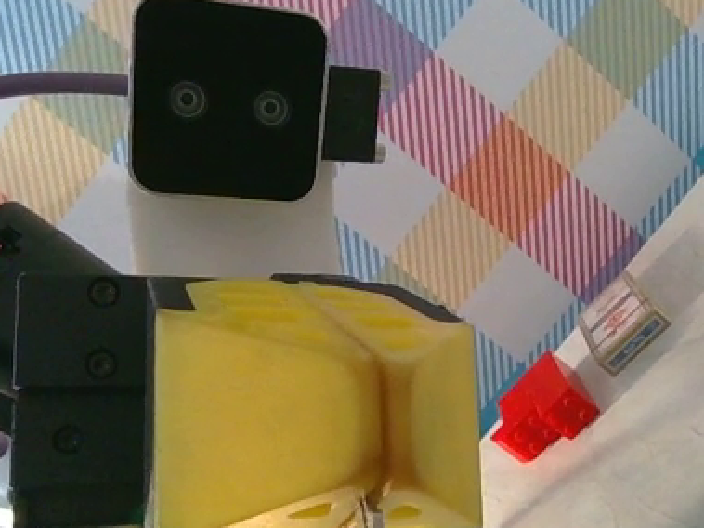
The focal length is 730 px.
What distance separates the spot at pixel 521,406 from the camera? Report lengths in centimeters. around 56.1 cm
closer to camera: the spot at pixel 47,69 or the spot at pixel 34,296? the spot at pixel 34,296
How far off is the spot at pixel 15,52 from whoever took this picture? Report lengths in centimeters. around 66.8 cm
